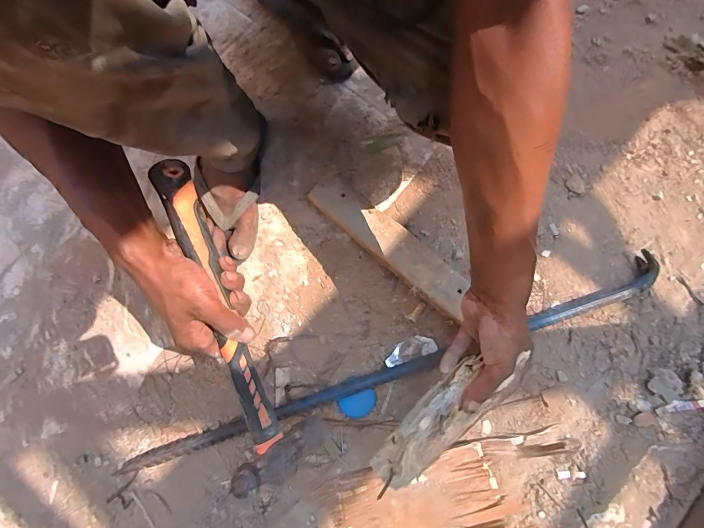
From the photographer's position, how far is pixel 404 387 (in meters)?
0.515

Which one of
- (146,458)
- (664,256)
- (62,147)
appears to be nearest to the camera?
(62,147)

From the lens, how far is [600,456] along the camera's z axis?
50.0 cm

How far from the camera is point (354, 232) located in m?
0.524

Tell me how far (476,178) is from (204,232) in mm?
277

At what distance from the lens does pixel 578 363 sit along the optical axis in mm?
515

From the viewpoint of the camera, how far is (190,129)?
31.0cm

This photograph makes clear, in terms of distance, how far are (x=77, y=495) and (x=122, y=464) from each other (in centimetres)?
6.5

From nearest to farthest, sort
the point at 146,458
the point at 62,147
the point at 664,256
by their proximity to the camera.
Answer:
1. the point at 62,147
2. the point at 146,458
3. the point at 664,256

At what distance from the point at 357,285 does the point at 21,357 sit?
1.666 feet

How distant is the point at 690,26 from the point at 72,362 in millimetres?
1123

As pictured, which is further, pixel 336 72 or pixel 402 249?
pixel 336 72

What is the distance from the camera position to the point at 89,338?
1.724 feet

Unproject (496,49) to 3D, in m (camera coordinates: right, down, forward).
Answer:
(0.104, -0.154, 0.256)

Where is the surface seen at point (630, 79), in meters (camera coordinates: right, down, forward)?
(0.472, -0.312, 0.603)

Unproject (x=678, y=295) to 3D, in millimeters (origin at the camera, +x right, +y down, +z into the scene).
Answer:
(493, 47, 538)

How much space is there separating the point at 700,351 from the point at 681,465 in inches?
6.47

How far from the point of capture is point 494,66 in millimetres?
260

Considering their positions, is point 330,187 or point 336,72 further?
point 336,72

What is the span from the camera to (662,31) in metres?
0.609

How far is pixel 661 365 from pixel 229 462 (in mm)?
640

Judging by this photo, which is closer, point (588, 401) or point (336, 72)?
point (588, 401)

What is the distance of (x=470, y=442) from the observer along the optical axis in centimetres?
47.7
